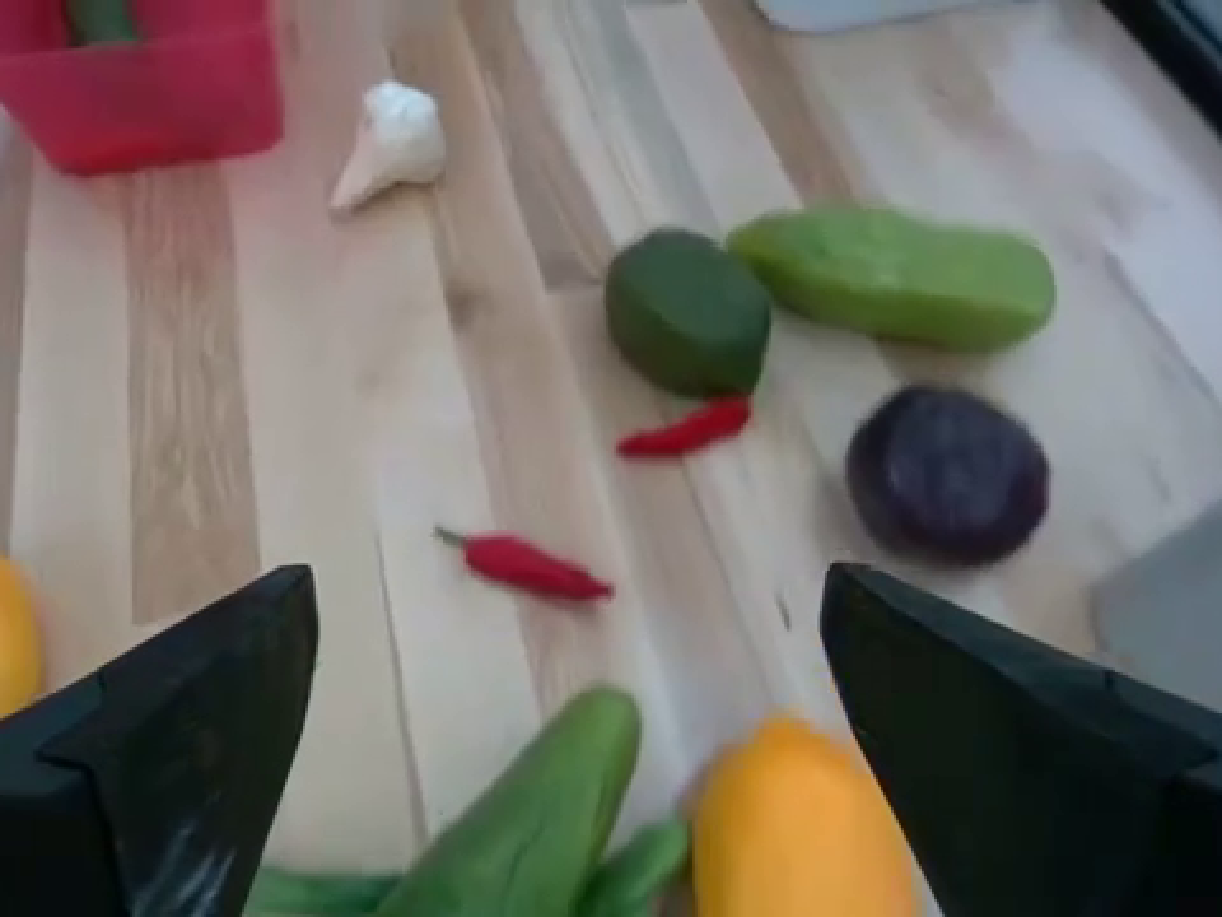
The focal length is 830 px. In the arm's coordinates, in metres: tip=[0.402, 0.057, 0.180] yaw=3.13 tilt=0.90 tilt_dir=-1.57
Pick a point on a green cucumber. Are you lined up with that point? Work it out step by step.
Green cucumber: at (523, 816)
Going straight down, the gripper lands at: (541, 791)
Gap right in the picture ≈ -0.005 m
Gap up in the picture ≈ -0.007 m
Picture right, in the arm's axes = (cos(yaw), sin(yaw)) = (cos(3.13), sin(3.13)) = (-1.000, 0.012)
Picture up, in the arm's axes = (-sin(yaw), cos(yaw)) = (-0.012, -1.000)
Move = gap right × picture right + gap up × picture up = -0.005 × (-1.000, 0.012) + (-0.007) × (-0.012, -1.000) = (0.005, 0.007) m
Goal = tip + move = (0.402, 0.057) + (0.005, 0.007) = (0.407, 0.064) m
Distance to move = √(0.005² + 0.007²) = 0.009 m
Lined up (within 0.02 m)? 0.009 < 0.02, so yes
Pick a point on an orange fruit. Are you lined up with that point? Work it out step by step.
Orange fruit: at (787, 829)
Going straight down, the gripper lands at: (541, 791)
Gap right in the picture ≈ 0.065 m
Gap up in the picture ≈ -0.011 m
Picture right, in the arm's axes = (cos(yaw), sin(yaw)) = (cos(3.13), sin(3.13)) = (-1.000, 0.012)
Picture up, in the arm's axes = (-sin(yaw), cos(yaw)) = (-0.012, -1.000)
Move = gap right × picture right + gap up × picture up = 0.065 × (-1.000, 0.012) + (-0.011) × (-0.012, -1.000) = (-0.065, 0.012) m
Goal = tip + move = (0.402, 0.057) + (-0.065, 0.012) = (0.337, 0.069) m
Distance to move = √((-0.065)² + 0.012²) = 0.066 m
Lined up (within 0.02 m)? 0.066 ≥ 0.02, so no
